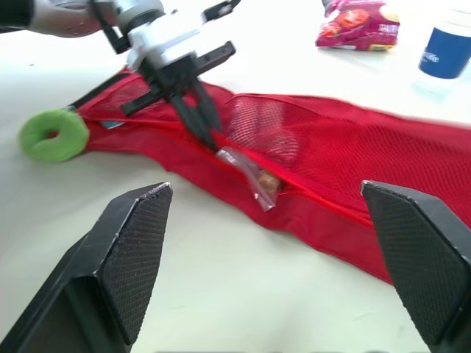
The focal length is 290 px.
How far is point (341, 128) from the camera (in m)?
0.27
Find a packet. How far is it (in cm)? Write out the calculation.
Pixel: (357, 25)
Edges: (322, 25), (399, 25)
Apparent span = 399 − 322 = 77 px
Real span ≈ 12.2 cm
Depth = focal length × real span / apparent span = 290 × 12.2 / 77 = 45.9 cm
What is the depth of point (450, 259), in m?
0.06
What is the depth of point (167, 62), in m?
0.24
